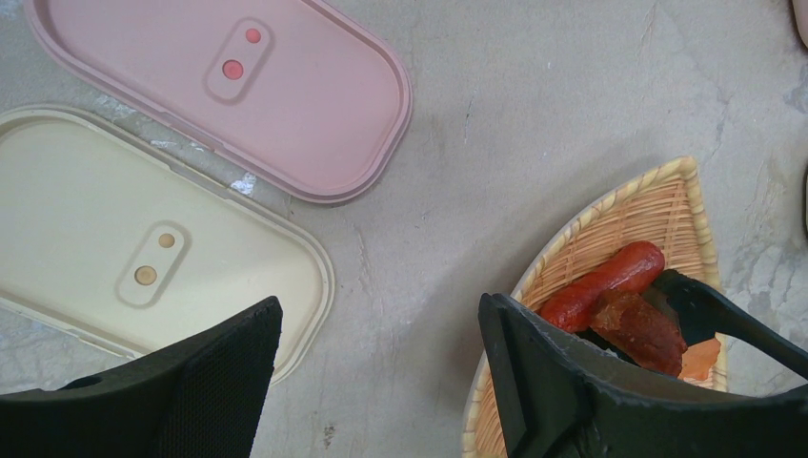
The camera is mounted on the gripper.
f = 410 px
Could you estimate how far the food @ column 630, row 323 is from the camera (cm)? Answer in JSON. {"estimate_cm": 23.5}
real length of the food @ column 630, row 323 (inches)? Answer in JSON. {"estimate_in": 2.3}
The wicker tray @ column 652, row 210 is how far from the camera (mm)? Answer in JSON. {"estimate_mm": 266}
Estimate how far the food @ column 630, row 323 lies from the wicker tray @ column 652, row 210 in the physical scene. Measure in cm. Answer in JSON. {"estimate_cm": 8.1}
